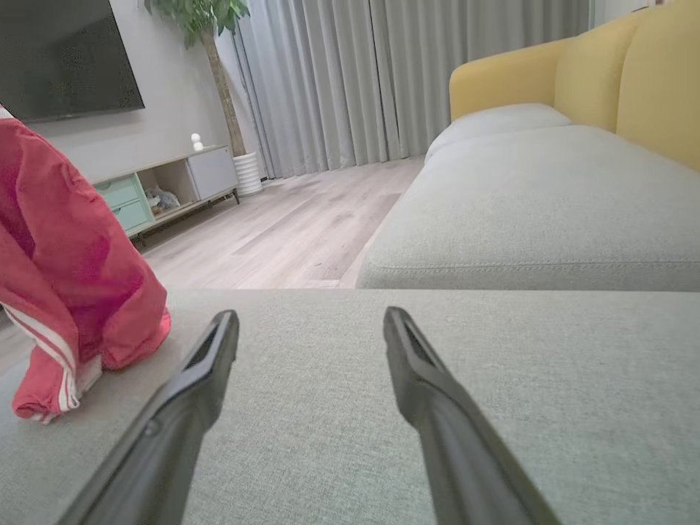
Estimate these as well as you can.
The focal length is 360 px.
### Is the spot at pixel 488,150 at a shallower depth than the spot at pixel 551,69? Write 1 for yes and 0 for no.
1

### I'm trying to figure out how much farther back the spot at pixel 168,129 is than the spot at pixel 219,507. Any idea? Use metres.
Looks like 2.61 meters.

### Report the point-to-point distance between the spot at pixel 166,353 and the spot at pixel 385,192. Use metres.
roughly 2.20 meters

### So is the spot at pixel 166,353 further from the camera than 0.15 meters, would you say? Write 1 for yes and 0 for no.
1

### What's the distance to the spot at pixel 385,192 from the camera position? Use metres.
Looks like 2.43 meters.

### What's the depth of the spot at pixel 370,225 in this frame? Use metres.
I'd estimate 1.87 meters.

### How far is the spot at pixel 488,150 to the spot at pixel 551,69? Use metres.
~1.64 meters

